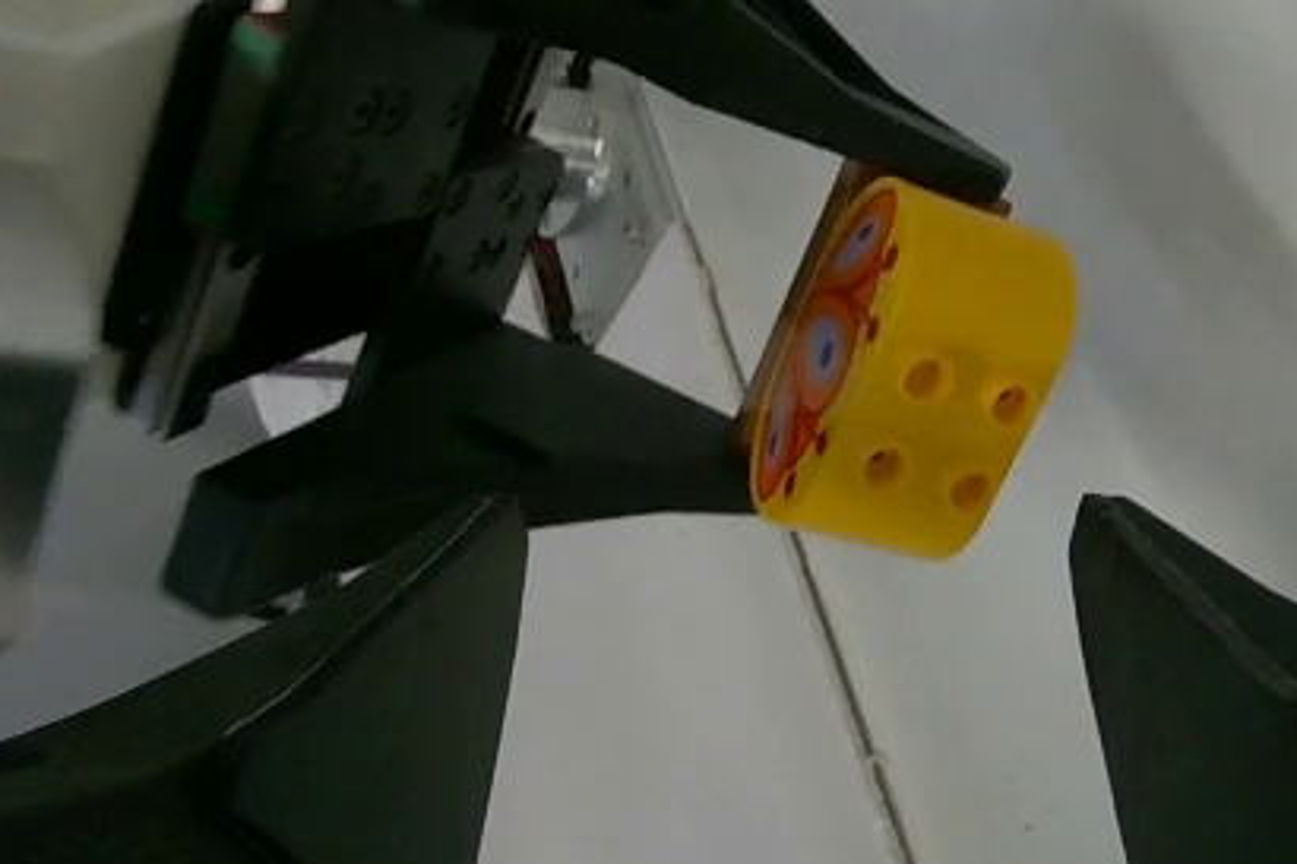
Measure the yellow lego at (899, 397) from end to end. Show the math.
Actual size ≈ 5.8 cm
Endpoints: (840, 536), (980, 210)
Apparent size = √((980 − 840)² + (536 − 210)²) = 355 px
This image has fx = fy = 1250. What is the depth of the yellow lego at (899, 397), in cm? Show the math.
Depth = focal length × actual size / apparent size = 1250 × 5.8 / 355 = 20.4 cm
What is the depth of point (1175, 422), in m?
0.29
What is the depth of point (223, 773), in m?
0.07
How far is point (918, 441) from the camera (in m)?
0.20
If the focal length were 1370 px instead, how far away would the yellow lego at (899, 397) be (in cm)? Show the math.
Depth = focal length × actual size / apparent size = 1370 × 5.8 / 355 = 22.4 cm
